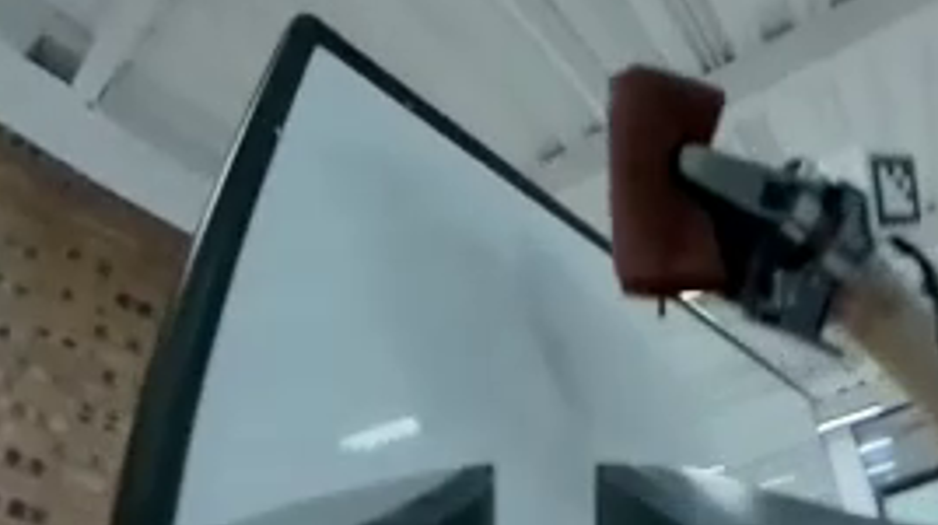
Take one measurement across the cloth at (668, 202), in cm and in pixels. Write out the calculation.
Real span ~ 14.7 cm
Endpoints: (661, 73), (674, 300)
Apparent span = sqrt((674 - 661)**2 + (300 - 73)**2) = 227 px
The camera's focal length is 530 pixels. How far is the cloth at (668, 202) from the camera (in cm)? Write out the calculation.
Distance = focal length * real span / apparent span = 530 * 14.7 / 227 = 34.3 cm
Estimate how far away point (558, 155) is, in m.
2.16
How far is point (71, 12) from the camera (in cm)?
137.3
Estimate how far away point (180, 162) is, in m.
1.56
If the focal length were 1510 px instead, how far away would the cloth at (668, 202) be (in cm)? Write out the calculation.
Distance = focal length * real span / apparent span = 1510 * 14.7 / 227 = 97.8 cm
